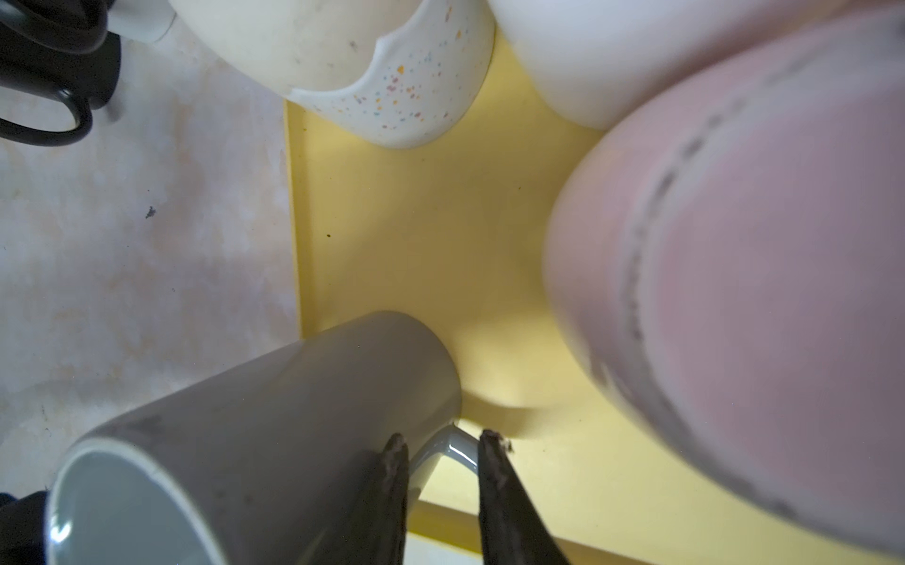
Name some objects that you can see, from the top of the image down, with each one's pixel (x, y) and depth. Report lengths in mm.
white cup: [390, 73], 101 mm
white speckled cup: [421, 77], 109 mm
yellow tray: [447, 233], 155 mm
gray mug: [252, 462], 68 mm

